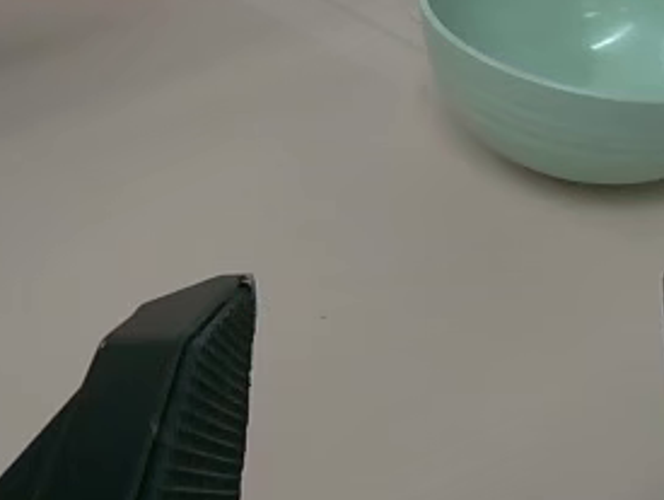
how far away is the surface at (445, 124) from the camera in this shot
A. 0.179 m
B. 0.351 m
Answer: B
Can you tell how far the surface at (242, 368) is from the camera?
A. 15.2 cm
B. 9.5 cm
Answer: B
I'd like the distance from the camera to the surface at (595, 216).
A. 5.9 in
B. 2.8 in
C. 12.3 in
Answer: C
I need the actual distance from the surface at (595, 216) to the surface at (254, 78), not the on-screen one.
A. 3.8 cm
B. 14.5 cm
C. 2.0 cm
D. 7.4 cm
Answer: B
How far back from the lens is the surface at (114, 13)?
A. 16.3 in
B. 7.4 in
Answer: A
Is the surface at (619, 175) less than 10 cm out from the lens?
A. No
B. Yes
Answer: A
